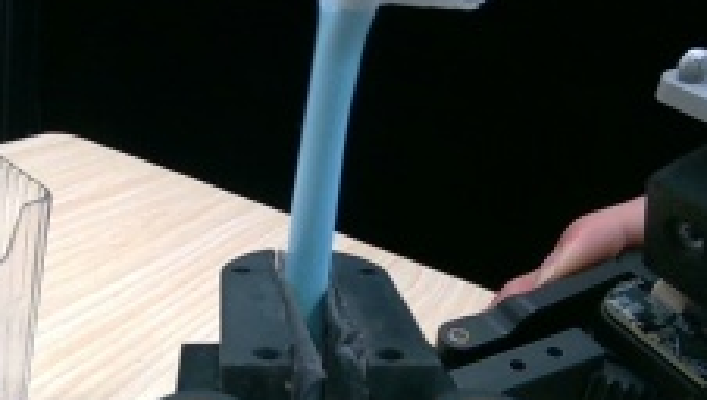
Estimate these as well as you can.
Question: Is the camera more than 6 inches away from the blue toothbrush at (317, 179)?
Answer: No

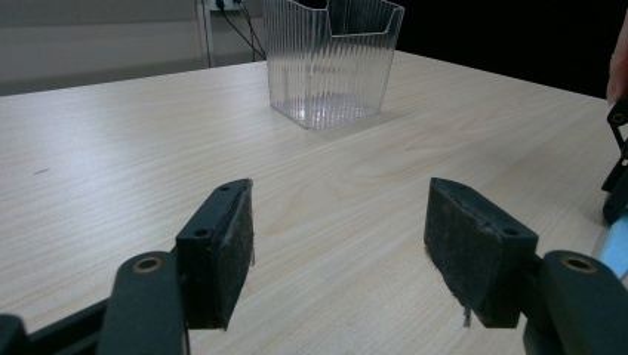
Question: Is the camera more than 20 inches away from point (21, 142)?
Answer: No

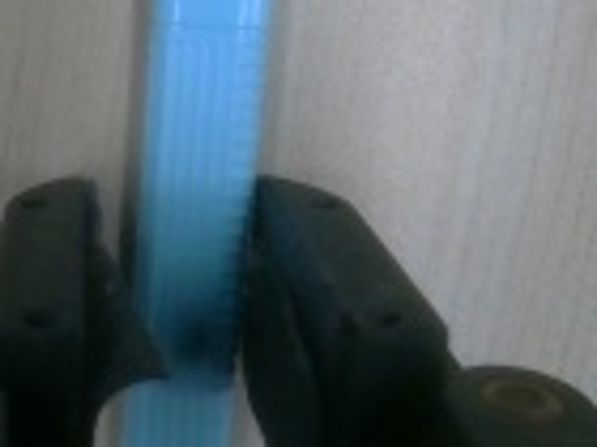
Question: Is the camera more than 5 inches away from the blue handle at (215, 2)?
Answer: No

